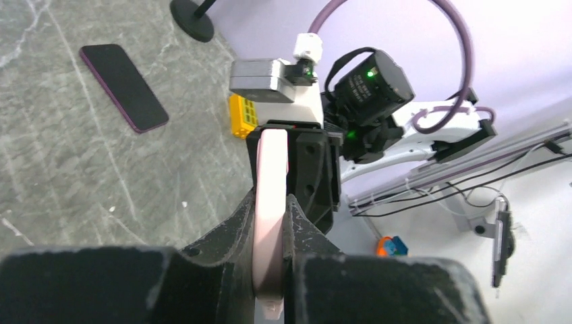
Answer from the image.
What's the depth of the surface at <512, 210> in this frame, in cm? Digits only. 91.8
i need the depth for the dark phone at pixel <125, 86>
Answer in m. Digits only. 0.448
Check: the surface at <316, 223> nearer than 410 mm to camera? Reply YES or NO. YES
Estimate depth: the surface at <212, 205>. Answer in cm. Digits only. 49.2
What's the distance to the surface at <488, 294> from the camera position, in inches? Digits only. 43.8
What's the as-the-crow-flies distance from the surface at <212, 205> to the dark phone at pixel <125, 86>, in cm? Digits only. 23.1
